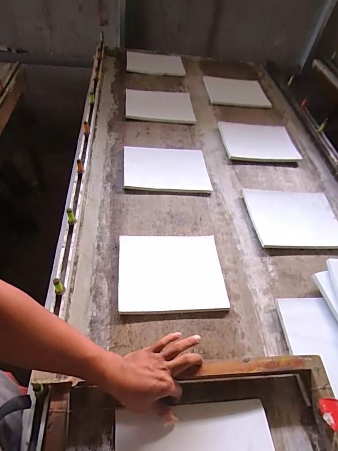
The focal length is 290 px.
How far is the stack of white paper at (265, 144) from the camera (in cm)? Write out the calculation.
Endpoints: (222, 141), (296, 147)
Real size ≈ 27.3 cm
Size in the image = √((296 - 222)² + (147 - 141)²) = 74 px
Depth = focal length × real size / size in the image = 290 × 27.3 / 74 = 107.0 cm
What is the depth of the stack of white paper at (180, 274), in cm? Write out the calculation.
Endpoints: (118, 276), (223, 276)
Real size ≈ 25.8 cm
Size in the image = 223 - 118 = 105 px
Depth = focal length × real size / size in the image = 290 × 25.8 / 105 = 71.3 cm
